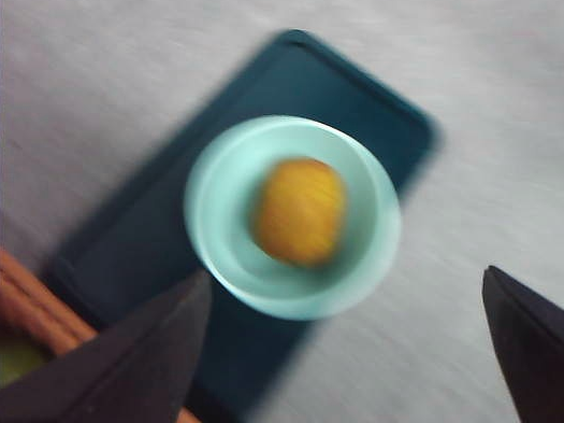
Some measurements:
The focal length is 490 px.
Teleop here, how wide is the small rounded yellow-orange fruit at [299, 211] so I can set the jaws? Approximately 6.0 centimetres.
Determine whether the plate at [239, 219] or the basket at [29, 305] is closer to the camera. That would be the basket.
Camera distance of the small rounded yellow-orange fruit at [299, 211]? Somewhere near 30.6 centimetres.
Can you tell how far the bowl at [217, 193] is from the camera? Its depth is about 31.2 centimetres.
